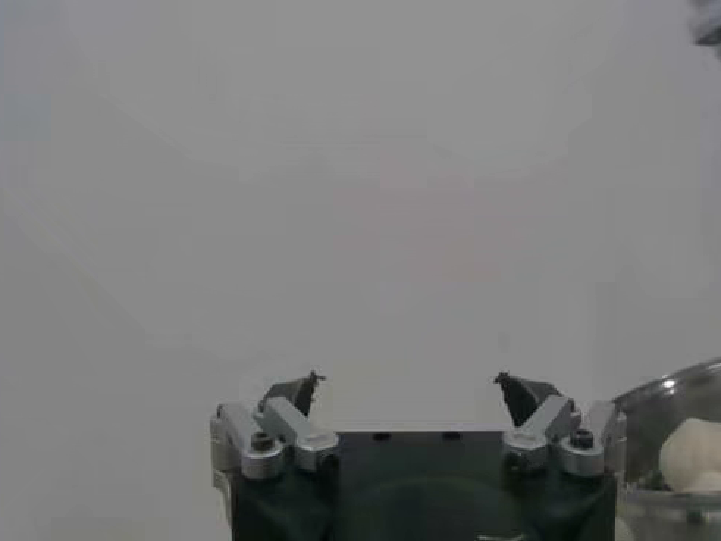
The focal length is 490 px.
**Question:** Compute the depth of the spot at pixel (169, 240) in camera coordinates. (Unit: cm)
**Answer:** approx. 67.7 centimeters

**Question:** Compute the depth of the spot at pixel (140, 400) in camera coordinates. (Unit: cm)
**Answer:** approx. 64.7 centimeters

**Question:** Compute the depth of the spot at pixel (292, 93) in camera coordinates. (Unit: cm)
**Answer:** approx. 71.9 centimeters

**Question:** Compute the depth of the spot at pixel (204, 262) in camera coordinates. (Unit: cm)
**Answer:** approx. 67.6 centimeters

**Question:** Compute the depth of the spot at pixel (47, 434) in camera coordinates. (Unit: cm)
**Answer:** approx. 63.5 centimeters

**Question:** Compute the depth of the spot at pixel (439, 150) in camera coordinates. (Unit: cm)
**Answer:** approx. 72.7 centimeters

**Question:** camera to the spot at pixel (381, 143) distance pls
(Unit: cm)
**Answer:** approx. 72.0 centimeters

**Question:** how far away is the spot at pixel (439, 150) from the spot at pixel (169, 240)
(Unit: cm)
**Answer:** approx. 40.9 centimeters

